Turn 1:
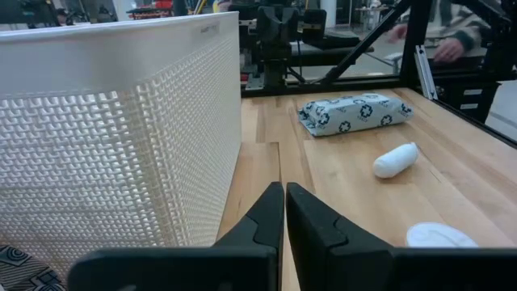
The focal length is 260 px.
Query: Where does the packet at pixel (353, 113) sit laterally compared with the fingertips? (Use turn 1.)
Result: Right: 0.163 meters
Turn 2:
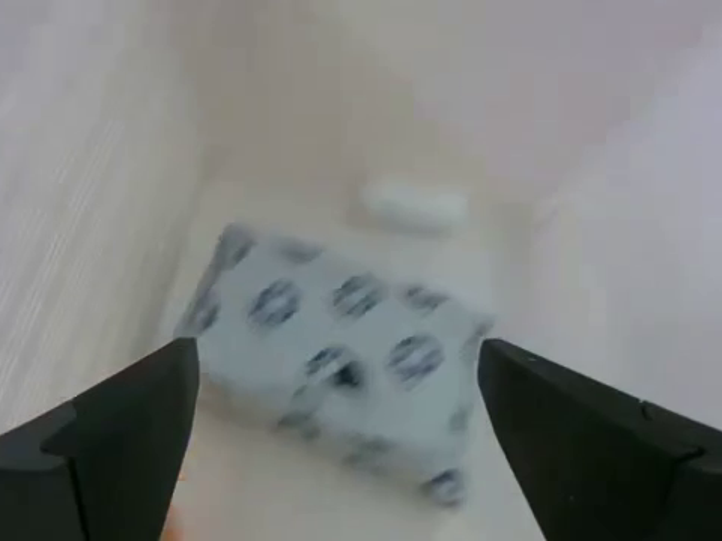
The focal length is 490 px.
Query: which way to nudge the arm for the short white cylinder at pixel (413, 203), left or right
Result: Right
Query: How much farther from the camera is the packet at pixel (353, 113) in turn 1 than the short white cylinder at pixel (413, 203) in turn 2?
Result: 0.130 meters
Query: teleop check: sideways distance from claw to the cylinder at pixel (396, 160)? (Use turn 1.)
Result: Right: 0.176 meters
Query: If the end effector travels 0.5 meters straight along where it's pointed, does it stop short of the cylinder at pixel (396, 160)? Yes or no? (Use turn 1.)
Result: No
